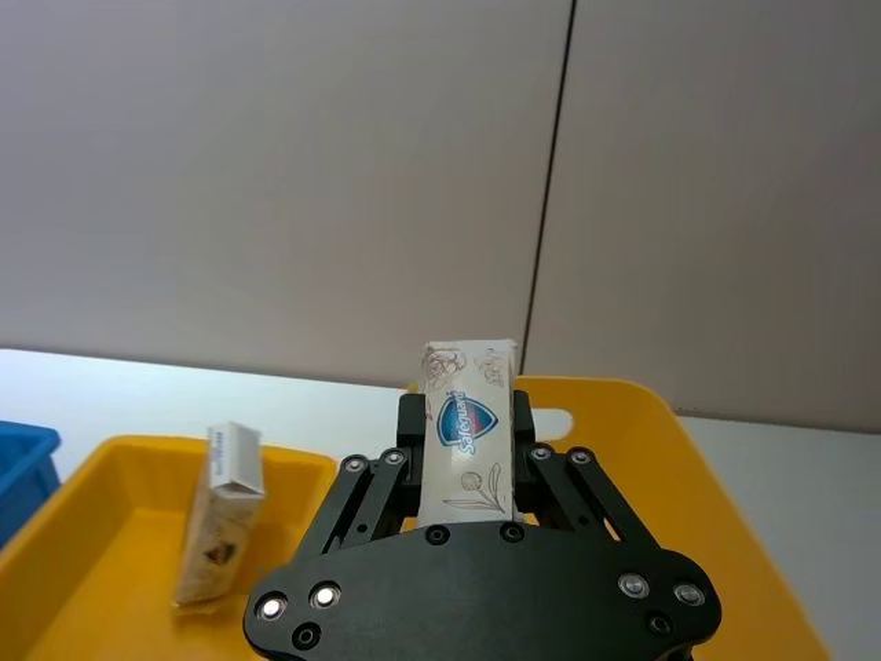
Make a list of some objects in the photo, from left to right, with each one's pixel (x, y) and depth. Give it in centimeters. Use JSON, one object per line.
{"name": "blue plastic bin", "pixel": [28, 474], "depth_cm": 37.4}
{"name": "yellow plastic bin", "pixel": [92, 574], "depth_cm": 37.9}

